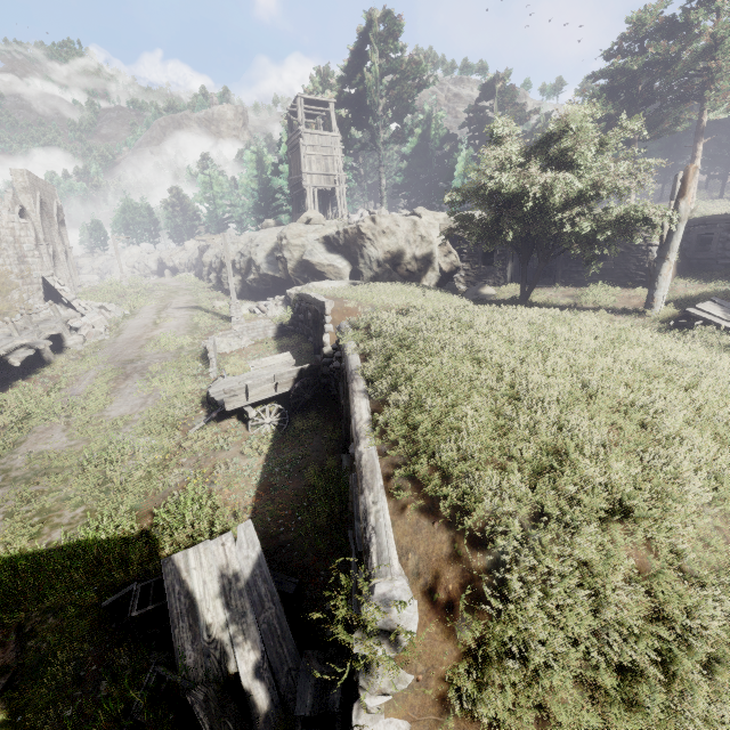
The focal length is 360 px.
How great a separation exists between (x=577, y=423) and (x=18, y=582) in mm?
8571

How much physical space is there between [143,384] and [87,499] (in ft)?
17.2

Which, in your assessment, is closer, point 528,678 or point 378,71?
point 528,678

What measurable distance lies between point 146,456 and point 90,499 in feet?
5.04

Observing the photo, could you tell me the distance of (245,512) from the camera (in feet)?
24.6

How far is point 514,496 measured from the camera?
11.4ft

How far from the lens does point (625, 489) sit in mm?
3326

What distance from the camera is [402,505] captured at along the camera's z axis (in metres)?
3.74

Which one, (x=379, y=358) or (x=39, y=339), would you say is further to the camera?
(x=39, y=339)

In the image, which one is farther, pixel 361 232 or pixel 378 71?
pixel 378 71

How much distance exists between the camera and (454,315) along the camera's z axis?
9039 millimetres

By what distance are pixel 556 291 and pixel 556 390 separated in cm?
1496

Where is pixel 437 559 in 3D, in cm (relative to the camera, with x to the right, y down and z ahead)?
(63, 170, 319)

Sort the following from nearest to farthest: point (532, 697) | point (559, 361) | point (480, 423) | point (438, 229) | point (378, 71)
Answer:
point (532, 697) < point (480, 423) < point (559, 361) < point (438, 229) < point (378, 71)

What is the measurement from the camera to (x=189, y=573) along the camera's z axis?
5637mm

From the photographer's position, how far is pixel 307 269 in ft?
71.6

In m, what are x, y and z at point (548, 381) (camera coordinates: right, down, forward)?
(2.48, 0.22, 4.95)

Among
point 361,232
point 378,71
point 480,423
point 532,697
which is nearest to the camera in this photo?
point 532,697

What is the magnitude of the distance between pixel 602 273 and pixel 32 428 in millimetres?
22463

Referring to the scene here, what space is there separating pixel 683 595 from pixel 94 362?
18.3 m

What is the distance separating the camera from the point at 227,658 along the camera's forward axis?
488cm

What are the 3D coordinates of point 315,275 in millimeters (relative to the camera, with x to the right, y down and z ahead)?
(-2974, -5366, 21875)

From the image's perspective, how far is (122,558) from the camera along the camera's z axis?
265 inches
